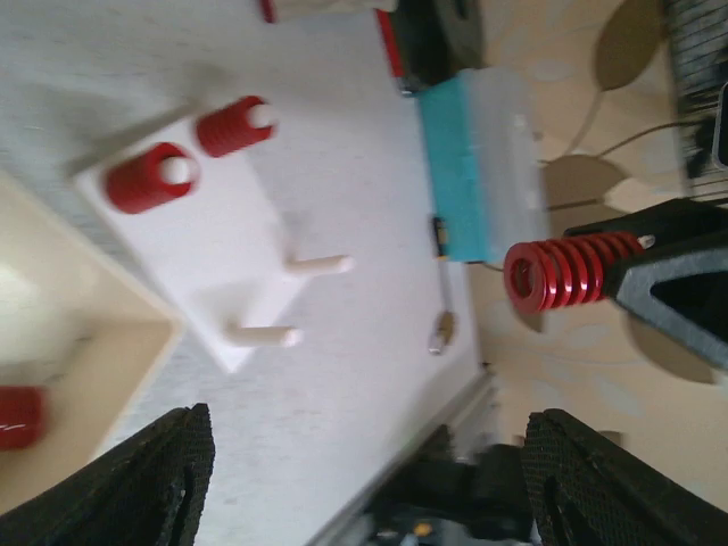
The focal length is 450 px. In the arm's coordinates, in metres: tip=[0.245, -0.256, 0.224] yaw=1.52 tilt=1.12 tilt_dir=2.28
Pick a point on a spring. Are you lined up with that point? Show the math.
Spring: at (552, 273)
Spot straight below the gripper: (33, 406)
Gap right in the picture ≈ 0.084 m
Gap up in the picture ≈ 0.049 m
Picture right, in the arm's axes = (cos(yaw), sin(yaw)) = (cos(1.52), sin(1.52)) = (0.051, 0.999)
Picture up, in the arm's axes = (-sin(yaw), cos(yaw)) = (-0.999, 0.051)
Move = gap right × picture right + gap up × picture up = 0.084 × (0.051, 0.999) + 0.049 × (-0.999, 0.051) = (-0.045, 0.086) m
Goal = tip + move = (0.245, -0.256) + (-0.045, 0.086) = (0.200, -0.170) m
Length of the move = √((-0.045)² + 0.086²) = 0.097 m
Lined up (within 0.02 m)? 0.097 ≥ 0.02, so no
